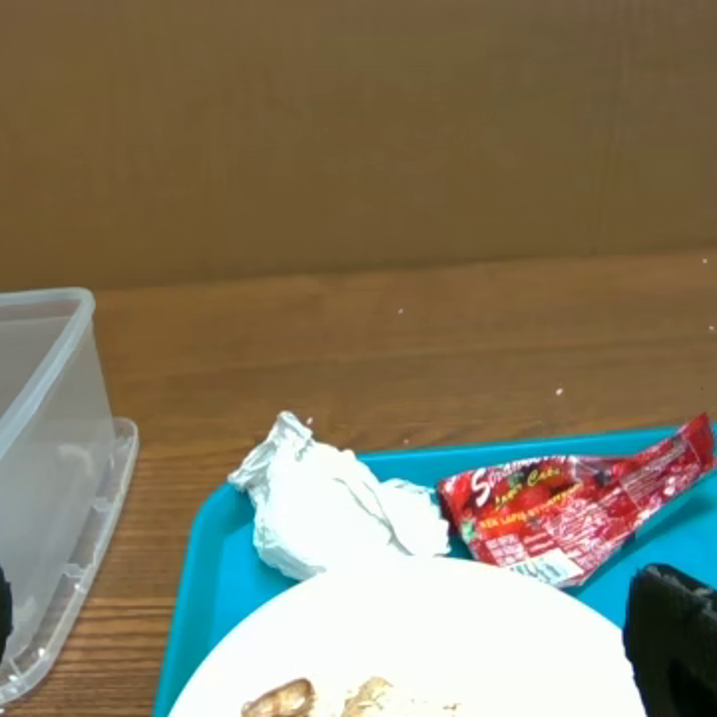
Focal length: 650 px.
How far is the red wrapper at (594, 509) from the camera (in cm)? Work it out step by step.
Actual span ≈ 10.6 cm
Opposite edges: (466, 541), (685, 488)
Span in the image = sqrt((685 - 466)^2 + (541 - 488)^2) = 225 px
Depth = focal length * actual span / span in the image = 650 * 10.6 / 225 = 30.6 cm
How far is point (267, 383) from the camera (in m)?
0.46
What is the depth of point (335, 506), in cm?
29.3
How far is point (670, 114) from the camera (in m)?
0.53
